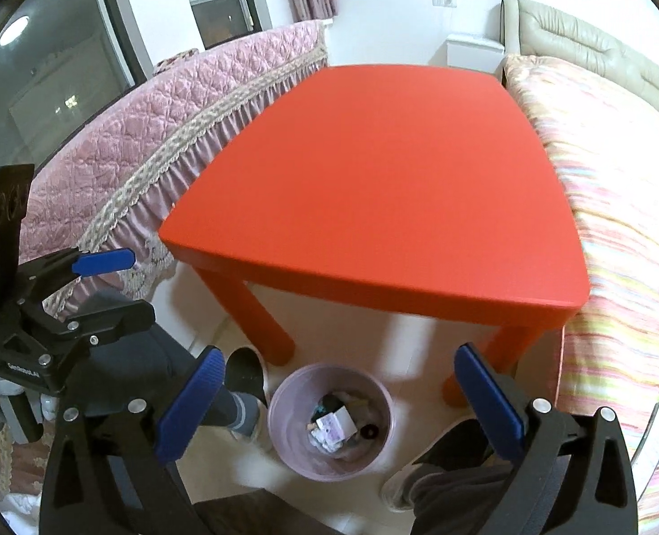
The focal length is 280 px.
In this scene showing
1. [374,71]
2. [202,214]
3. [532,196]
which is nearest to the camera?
[532,196]

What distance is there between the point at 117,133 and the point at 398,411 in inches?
30.99

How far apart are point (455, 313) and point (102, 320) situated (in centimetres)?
25.6

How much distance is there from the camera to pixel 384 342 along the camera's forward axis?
66.9 cm

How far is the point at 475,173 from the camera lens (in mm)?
288

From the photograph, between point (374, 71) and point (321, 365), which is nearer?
point (321, 365)

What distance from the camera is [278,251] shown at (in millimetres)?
264

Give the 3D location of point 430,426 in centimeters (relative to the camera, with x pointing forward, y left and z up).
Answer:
(52.4, -22.8, -36.2)

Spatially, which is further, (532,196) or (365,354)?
(365,354)

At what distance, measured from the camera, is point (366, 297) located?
0.245 metres

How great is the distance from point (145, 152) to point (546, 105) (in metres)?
1.035

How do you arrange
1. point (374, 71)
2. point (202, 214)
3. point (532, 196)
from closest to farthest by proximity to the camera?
point (532, 196) < point (202, 214) < point (374, 71)

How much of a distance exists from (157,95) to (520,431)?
22.90 inches

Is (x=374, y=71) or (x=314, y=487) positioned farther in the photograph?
(x=374, y=71)

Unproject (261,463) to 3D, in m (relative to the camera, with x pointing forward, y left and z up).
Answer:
(0.533, 0.170, -0.474)

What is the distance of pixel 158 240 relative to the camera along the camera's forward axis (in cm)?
45.4

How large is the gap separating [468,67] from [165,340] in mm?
1835

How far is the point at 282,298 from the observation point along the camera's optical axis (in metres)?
0.800

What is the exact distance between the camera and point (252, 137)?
0.439m

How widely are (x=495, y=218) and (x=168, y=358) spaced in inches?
16.93

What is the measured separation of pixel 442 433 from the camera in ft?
1.623

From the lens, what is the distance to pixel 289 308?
0.775m

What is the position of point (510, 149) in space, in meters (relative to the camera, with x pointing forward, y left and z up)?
(0.310, -0.260, 0.172)
